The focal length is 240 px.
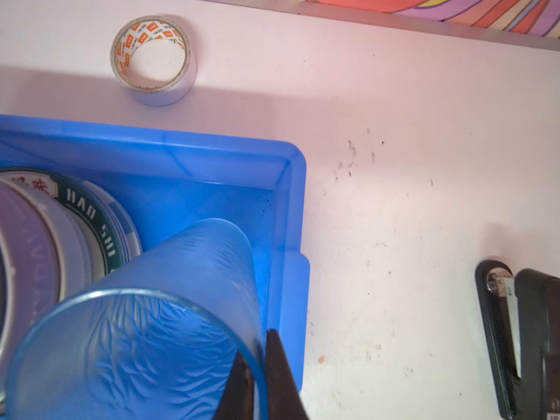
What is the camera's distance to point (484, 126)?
0.306m

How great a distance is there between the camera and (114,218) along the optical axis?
8.34 inches

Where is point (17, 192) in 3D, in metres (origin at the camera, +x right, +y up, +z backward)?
(-0.172, 0.011, -0.139)

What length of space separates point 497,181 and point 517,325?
5.80 inches

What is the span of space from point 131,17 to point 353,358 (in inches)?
18.10

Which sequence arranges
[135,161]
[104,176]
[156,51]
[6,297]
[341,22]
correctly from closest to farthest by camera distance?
1. [6,297]
2. [135,161]
3. [104,176]
4. [156,51]
5. [341,22]

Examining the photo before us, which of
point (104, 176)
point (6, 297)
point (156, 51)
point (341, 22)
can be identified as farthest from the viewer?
point (341, 22)

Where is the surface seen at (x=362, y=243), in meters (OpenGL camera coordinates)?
(0.091, -0.036, -0.276)

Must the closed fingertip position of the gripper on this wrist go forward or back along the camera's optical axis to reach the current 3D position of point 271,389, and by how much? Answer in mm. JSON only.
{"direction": "back", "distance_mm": 29}

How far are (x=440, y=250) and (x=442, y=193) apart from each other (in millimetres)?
61

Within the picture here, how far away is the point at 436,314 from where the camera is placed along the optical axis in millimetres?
275

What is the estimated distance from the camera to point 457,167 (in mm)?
297

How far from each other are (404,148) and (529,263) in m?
0.184

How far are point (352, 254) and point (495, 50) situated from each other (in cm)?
30.5

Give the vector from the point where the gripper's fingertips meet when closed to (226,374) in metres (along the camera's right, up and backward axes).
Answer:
(-0.015, -0.019, -0.010)

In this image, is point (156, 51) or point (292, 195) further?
point (156, 51)

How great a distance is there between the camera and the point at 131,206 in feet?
0.817

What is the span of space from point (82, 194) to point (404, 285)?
34.1cm

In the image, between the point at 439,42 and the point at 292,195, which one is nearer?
the point at 292,195

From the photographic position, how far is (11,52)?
0.850 feet

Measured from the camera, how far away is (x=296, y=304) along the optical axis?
0.166 metres

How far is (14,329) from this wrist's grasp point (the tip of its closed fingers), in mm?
135

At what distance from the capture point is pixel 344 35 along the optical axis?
303 mm

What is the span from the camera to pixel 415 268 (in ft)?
0.914

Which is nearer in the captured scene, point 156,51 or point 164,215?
point 164,215

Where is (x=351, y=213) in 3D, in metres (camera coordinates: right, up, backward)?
(0.080, -0.004, -0.278)

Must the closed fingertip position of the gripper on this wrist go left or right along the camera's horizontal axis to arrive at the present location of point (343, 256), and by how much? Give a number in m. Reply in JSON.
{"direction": "right", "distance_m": 0.079}
